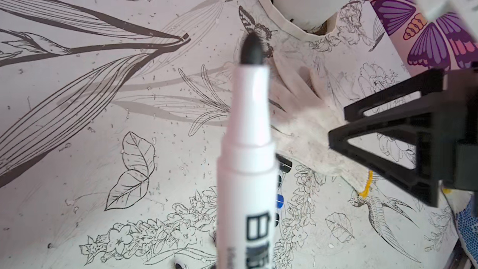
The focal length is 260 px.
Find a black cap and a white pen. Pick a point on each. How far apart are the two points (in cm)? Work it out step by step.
Black cap: pixel (254, 47), depth ~ 5.4 cm
White pen: pixel (252, 230), depth ~ 5.8 cm
Difference across the image ~ 3.7 cm
Depth difference = 5.8 - 5.4 = 0.4 cm
Total distance = sqrt(difference across the image**2 + depth difference**2) = sqrt(3.7**2 + 0.4**2) = 3.7 cm
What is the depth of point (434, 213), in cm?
42.7
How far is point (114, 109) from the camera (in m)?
0.234
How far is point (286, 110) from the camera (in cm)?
33.0
